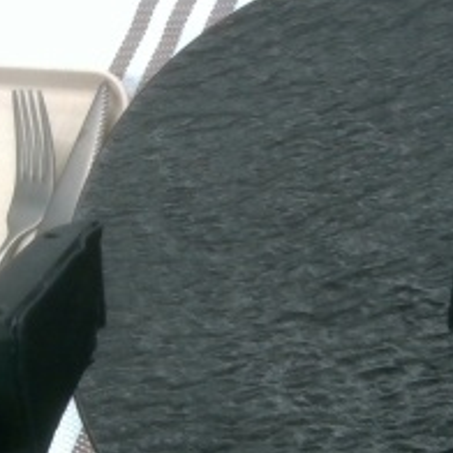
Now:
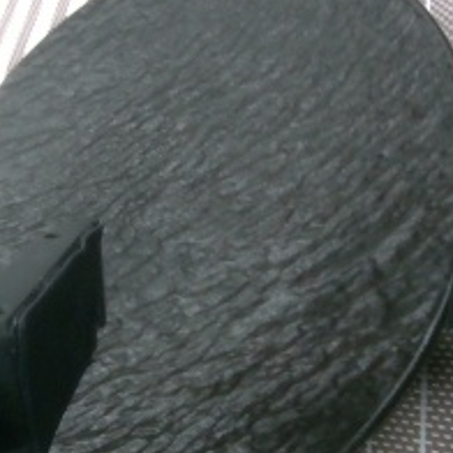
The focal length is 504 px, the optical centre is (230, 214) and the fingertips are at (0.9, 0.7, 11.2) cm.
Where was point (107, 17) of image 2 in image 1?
[322, 1]
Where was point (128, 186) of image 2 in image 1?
[330, 202]
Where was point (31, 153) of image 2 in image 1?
[208, 135]
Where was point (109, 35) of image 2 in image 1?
[321, 23]
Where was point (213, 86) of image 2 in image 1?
[451, 113]
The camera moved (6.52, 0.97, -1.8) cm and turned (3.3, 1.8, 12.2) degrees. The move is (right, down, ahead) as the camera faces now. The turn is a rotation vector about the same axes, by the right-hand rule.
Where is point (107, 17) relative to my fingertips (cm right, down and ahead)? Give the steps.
Same point in image 1: (322, 1)
Lens distortion: small
With the camera's turn undone = (322, 1) rotated by (-3.3, -1.8, -12.2) degrees = (261, 23)
Disparity in x = 261 - 107 = 154 px
Pixels from centre = 261 - 230 = 31 px
Depth = (focal length · move right - pixels from centre · move ahead) / disparity = (504 · 6.52 - 31 · (-1.8)) / 154 = (3286.08 - (-55.8)) / 154 = 3341.88 / 154 = 21.7 cm
Right of the camera = (x - centre x) · depth / focal length = (107 - 230) · 21.7 / 504 = -5.3 cm
Down from the camera = (y - centre y) · depth / focal length = (17 - 214) · 21.7 / 504 = -8.5 cm
From the fingertips = (right, down, depth) - fingertips = (-5.3, -8.5, 21.7) - (0.9, 0.7, 11.2) = (-6.2, -9.2, 10.5) cm
If I closed now, would that point be between the fingertips? no
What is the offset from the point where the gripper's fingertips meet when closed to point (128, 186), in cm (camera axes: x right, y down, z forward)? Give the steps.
Same point in image 1: (330, 202)
Lens distortion: small
With the camera's turn undone = (330, 202) rotated by (-3.3, -1.8, -12.2) degrees = (312, 212)
Disparity in x = 312 - 128 = 184 px
Pixels from centre = 312 - 230 = 82 px
Depth = (focal length · move right - pixels from centre · move ahead) / disparity = (504 · 6.52 - 82 · (-1.8)) / 184 = (3286.08 - (-147.6)) / 184 = 3433.68 / 184 = 18.7 cm
Right of the camera = (x - centre x) · depth / focal length = (128 - 230) · 18.7 / 504 = -3.8 cm
Down from the camera = (y - centre y) · depth / focal length = (186 - 214) · 18.7 / 504 = -1.0 cm
From the fingertips = (right, down, depth) - fingertips = (-3.8, -1.0, 18.7) - (0.9, 0.7, 11.2) = (-4.7, -1.7, 7.5) cm
If I closed now, would that point be between the fingertips? no
